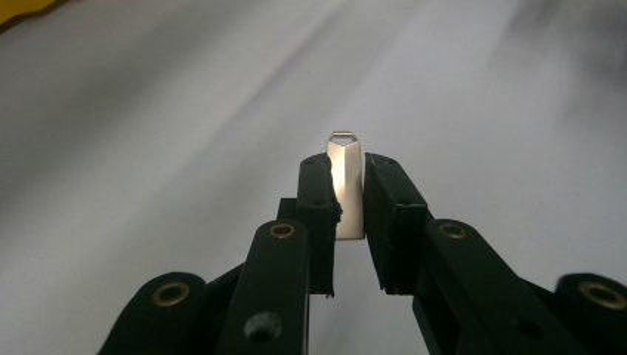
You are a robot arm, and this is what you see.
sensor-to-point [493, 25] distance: 235 mm
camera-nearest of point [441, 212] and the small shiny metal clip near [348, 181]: The small shiny metal clip near [348, 181]
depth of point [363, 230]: 97 mm
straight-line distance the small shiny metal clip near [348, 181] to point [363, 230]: 15 mm
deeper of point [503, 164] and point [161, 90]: Point [503, 164]
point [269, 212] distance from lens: 152 mm
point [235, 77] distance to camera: 175 mm
